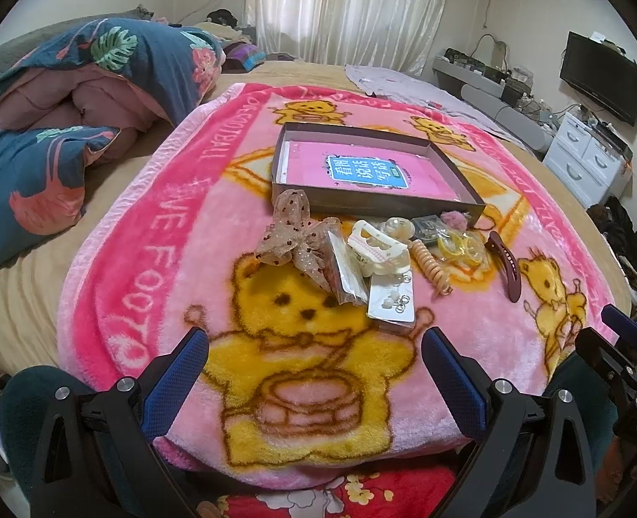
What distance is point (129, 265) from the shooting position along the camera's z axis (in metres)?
0.233

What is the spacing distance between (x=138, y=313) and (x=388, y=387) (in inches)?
9.21

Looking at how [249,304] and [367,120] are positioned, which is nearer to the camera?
[249,304]

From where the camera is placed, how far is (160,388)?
0.065 m

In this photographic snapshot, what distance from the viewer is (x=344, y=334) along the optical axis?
20.9 cm

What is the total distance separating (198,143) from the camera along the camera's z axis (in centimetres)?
42.9

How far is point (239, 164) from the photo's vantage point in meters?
0.384

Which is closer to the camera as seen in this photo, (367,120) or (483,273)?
(483,273)

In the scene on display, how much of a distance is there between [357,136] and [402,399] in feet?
1.460

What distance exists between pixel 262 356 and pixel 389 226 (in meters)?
0.179

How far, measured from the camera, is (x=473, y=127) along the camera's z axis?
762mm

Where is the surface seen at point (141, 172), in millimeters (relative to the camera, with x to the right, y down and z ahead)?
(-294, -144, 344)

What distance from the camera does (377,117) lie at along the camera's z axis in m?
0.620

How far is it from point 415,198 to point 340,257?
0.468 feet

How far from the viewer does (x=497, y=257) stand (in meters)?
0.300

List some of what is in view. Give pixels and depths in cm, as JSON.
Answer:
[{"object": "pink booklet", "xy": [365, 169], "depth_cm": 39.7}]

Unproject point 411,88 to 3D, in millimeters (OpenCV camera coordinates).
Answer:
(505, -912, 1115)

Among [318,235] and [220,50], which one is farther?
[220,50]
